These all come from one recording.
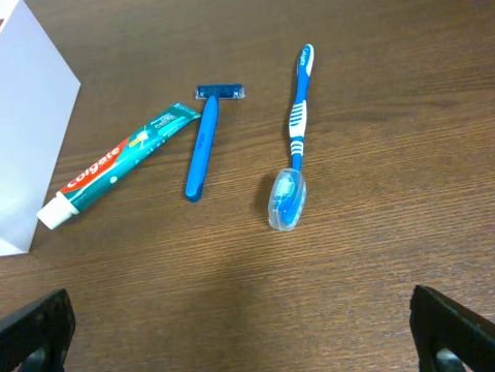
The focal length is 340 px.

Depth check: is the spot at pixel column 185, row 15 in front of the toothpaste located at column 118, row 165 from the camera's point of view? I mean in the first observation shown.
no

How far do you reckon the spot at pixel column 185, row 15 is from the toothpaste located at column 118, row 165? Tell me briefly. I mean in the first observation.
Best guess: 228 mm.

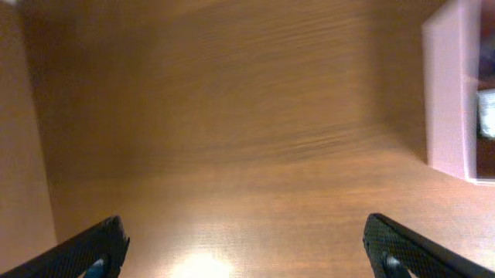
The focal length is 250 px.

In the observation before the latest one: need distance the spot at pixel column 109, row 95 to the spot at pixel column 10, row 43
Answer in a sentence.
They're about 93 mm apart.

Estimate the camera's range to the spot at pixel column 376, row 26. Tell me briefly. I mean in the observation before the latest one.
About 322 mm from the camera.

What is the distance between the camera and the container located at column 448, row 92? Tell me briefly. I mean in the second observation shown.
About 279 mm.

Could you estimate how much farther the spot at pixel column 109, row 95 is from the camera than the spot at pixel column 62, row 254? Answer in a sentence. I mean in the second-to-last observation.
Depth difference is 92 mm.

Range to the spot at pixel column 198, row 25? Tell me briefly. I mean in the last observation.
Somewhere near 426 mm.

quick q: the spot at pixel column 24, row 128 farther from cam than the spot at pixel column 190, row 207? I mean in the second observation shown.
yes

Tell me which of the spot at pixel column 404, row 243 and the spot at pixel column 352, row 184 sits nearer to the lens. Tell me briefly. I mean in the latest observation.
The spot at pixel column 404, row 243, it seems.

